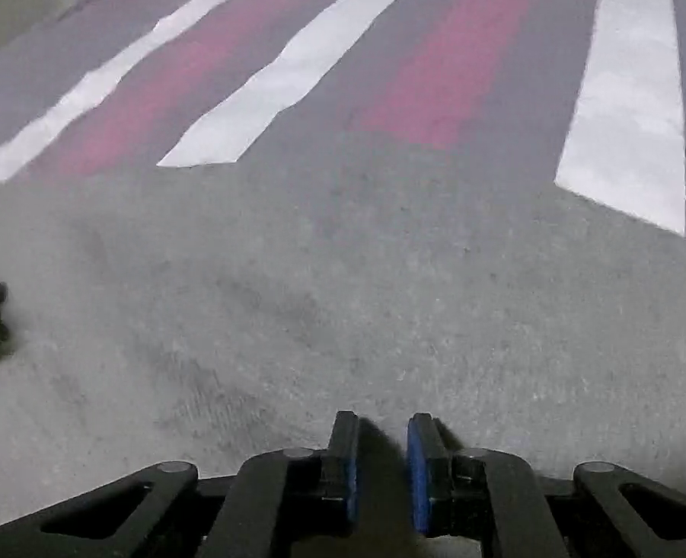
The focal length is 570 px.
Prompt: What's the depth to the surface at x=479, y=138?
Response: Estimated at 25.4 cm.

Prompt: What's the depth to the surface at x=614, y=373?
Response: Estimated at 14.8 cm.

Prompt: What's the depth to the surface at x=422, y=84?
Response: Estimated at 30.1 cm.

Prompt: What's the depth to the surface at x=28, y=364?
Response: Estimated at 18.1 cm.

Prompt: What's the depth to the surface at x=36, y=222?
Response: Estimated at 25.2 cm.

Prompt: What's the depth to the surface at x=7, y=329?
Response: Estimated at 20.7 cm.

